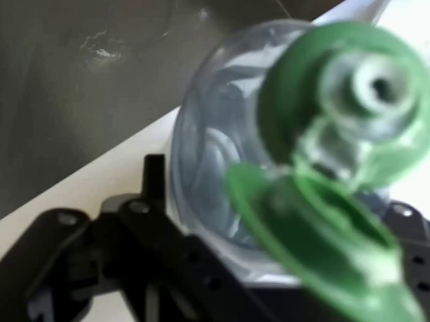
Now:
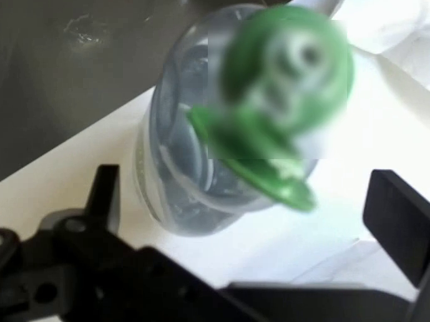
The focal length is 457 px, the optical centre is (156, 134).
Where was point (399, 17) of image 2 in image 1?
out of view
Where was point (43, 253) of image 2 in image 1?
on the gripper
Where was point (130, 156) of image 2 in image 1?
hidden
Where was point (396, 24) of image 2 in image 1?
out of view
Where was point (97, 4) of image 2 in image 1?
[114, 19]
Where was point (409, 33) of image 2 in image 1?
out of view
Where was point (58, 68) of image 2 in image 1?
[74, 87]
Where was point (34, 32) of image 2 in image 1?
[49, 50]
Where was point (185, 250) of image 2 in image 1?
hidden
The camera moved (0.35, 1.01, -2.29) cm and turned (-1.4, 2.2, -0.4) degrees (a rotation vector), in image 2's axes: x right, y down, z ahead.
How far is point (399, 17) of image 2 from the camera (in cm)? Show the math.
In image 1: out of view, so can't triangulate
Depth ≈ 32.2 cm
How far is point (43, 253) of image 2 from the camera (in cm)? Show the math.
In image 1: it moves with the camera, so can't triangulate
Depth ≈ 11.2 cm
